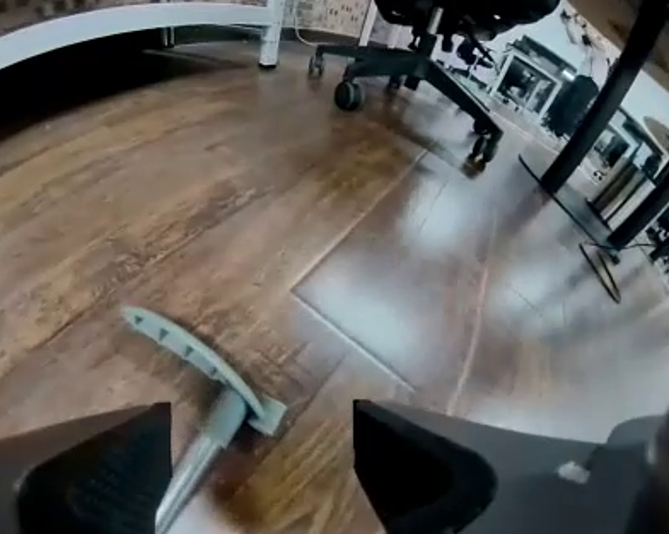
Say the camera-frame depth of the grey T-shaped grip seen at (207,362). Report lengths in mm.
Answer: 129 mm
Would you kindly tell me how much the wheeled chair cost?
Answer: I'm afraid the photo can't tell me what the chair cost.
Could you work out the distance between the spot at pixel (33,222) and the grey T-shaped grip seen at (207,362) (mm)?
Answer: 258 mm
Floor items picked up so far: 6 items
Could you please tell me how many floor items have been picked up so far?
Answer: So far, 6 items have been picked up.
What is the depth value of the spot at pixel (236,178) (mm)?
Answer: 284 mm
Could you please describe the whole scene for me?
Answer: This looks like an office-style room with a shiny brown floor, seen from low down between two dark gripper fingers. A pale grey-green tool with a curved, T-shaped end lies on the floor in front. Behind it are a black chair on wheels, some white and black furniture legs, and a cluttered background.
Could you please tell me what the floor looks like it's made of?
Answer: The floor appears to be made of wood or wood-effect planks.
